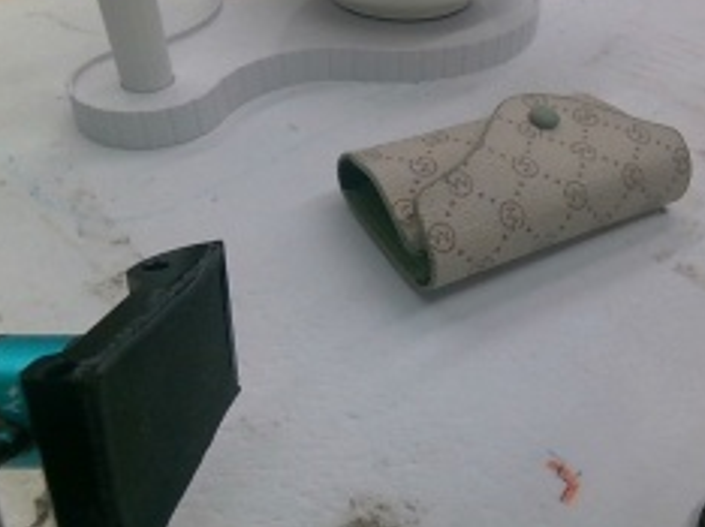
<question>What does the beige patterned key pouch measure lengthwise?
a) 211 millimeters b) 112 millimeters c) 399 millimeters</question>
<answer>b) 112 millimeters</answer>
